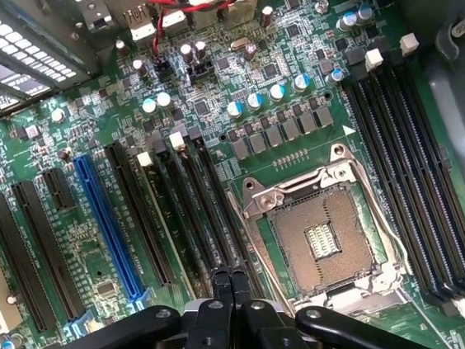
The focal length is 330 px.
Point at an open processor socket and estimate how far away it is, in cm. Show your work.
Location: (320, 233)
Edges: (300, 176), (351, 312)
Span in pixels = sqrt((351 - 300)^2 + (312 - 176)^2) = 145 px
Physical span ≈ 8.4 cm
Depth = focal length * physical span / span in pixels = 330 * 8.4 / 145 = 19.1 cm
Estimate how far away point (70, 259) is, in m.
0.202
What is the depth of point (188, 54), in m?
0.183
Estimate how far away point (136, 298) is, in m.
0.191
